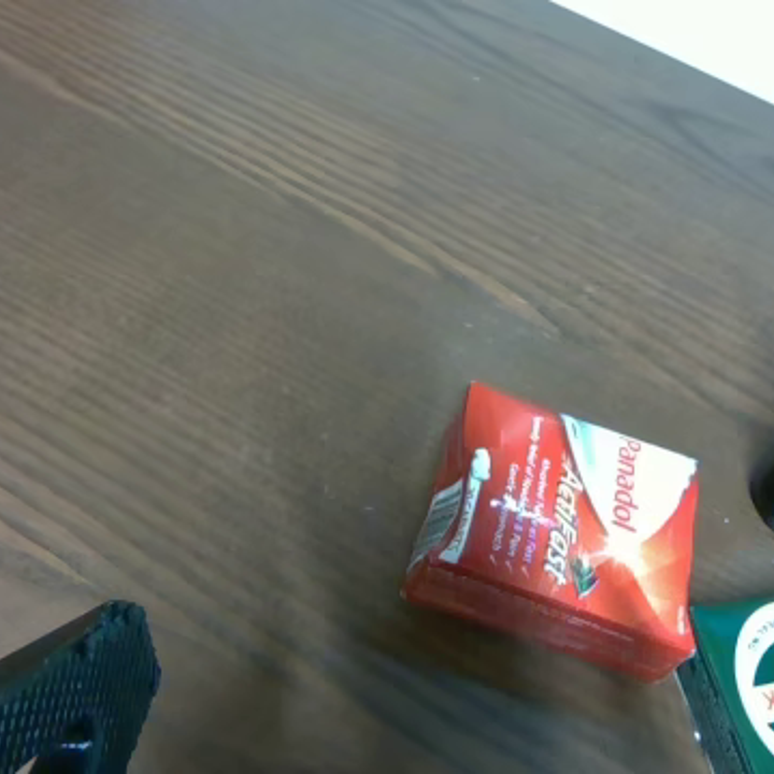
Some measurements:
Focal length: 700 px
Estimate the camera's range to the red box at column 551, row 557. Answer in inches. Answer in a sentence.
The estimated depth of the red box at column 551, row 557 from the camera is 8.1 inches.
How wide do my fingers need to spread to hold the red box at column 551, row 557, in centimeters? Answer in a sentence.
The breadth of the red box at column 551, row 557 is about 8.3 centimeters.
